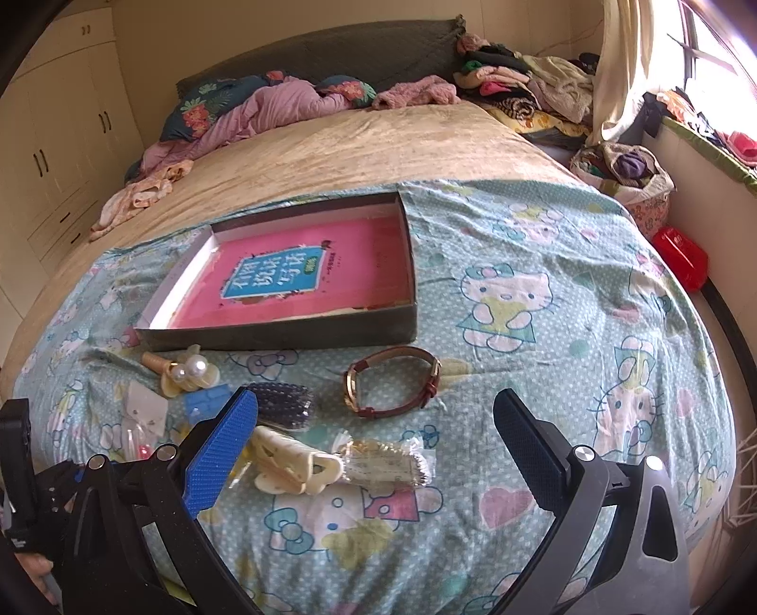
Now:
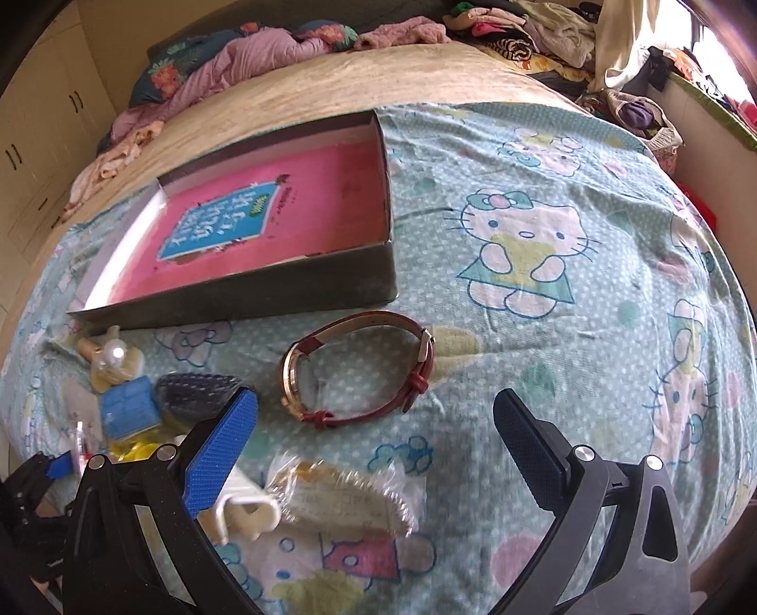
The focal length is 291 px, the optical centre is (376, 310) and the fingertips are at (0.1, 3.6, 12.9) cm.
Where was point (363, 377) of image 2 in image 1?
[394, 388]
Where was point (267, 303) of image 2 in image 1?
[325, 340]
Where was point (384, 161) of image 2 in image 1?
[407, 239]
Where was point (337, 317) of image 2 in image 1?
[376, 350]
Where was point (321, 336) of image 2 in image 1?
[369, 361]
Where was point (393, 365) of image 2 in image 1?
[414, 380]
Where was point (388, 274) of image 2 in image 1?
[411, 324]
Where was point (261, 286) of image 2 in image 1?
[320, 328]
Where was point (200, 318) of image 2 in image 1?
[270, 346]
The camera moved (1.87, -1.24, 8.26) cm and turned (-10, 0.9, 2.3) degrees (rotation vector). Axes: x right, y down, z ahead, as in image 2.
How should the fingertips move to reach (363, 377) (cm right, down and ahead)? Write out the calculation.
Same point in image 1: (394, 388)
Lens distortion: small
Corrected for the turn = (394, 388) rotated by (10, -0.9, -2.3) degrees = (391, 335)
Parallax in y = 335 − 377 = -42 px
Pixels from centre = 335 − 310 = 25 px
Depth = (focal length × move down − pixels from centre × move ahead) / parallax = (291 × (-1.24) − 25 × 8.26) / (-42) = (-360.84 − 206.5) / (-42) = -567.34 / (-42) = 13.5 cm
Right of the camera = (x − centre x) × depth / focal length = (363 − 376) × 13.5 / 291 = -0.6 cm
Down from the camera = (y − centre y) × depth / focal length = (377 − 310) × 13.5 / 291 = 3.1 cm
From the fingertips = (right, down, depth) − fingertips = (-0.6, 3.1, 13.5) − (0.1, 3.6, 12.9) = (-0.7, -0.5, 0.6) cm
Between the fingers? maybe
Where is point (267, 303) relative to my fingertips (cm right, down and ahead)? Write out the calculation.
Same point in image 1: (325, 340)
Lens distortion: too large to triangulate
Depth ≈ 15.3 cm
Right of the camera ≈ -6.0 cm
Down from the camera ≈ -0.4 cm
From the fingertips = (right, down, depth) − fingertips = (-6.0, -0.4, 15.3) − (0.1, 3.6, 12.9) = (-6.1, -4.0, 2.4) cm
Between the fingers? no
